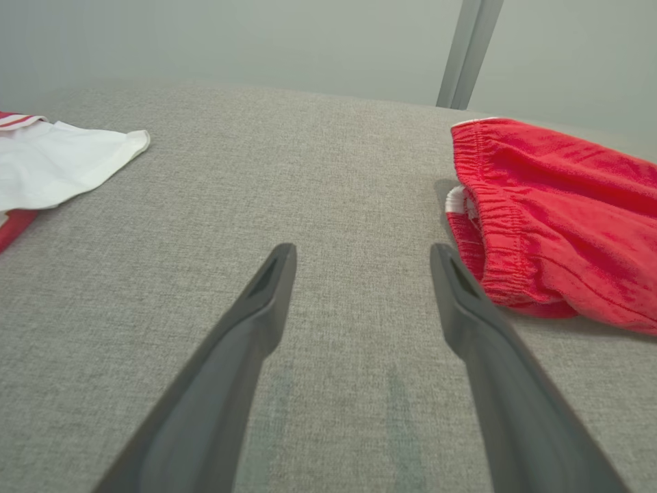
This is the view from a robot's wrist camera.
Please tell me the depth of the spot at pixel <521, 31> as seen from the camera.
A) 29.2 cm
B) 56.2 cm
B)
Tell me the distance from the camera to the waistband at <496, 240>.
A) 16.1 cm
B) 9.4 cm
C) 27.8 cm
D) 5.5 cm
A)
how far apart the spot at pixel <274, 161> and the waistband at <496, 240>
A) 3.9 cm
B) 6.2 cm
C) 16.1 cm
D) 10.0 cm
C)
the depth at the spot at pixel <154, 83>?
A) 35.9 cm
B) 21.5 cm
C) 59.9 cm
A)
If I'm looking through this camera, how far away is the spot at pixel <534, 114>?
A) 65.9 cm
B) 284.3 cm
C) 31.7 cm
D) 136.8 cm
A)
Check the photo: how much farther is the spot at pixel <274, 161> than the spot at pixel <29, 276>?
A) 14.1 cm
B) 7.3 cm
B)
